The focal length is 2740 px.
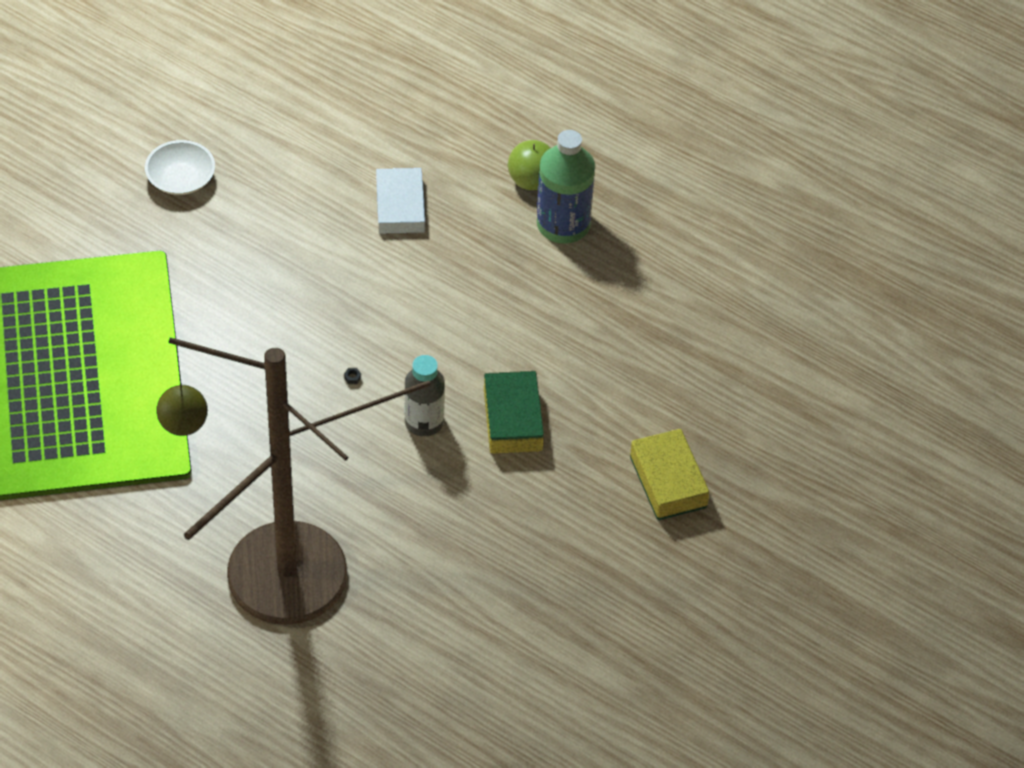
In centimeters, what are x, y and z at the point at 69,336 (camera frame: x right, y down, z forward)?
(-54.9, -5.9, 339.2)

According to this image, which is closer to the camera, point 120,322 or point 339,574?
point 339,574

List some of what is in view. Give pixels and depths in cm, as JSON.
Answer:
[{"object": "bottle", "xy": [565, 190], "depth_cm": 344.4}, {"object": "box", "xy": [400, 200], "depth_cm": 353.2}]

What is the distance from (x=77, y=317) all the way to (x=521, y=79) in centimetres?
70.6

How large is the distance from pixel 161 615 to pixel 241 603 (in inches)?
3.69

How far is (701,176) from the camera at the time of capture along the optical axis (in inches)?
141.88

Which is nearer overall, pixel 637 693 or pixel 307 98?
pixel 637 693

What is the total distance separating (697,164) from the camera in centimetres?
361.6

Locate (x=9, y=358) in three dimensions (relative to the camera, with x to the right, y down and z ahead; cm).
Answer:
(-61.9, -3.1, 336.8)

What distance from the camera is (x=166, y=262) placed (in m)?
3.470

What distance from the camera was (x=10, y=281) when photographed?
3.443m

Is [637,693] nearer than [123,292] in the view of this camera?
Yes

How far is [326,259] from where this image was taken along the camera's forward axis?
349.7 centimetres

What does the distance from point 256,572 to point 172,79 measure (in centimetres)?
80.9

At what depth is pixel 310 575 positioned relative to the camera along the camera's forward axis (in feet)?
10.472

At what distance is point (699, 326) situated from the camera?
345.2cm

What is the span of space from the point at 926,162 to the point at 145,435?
3.623 ft

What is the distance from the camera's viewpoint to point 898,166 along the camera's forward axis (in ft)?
11.897
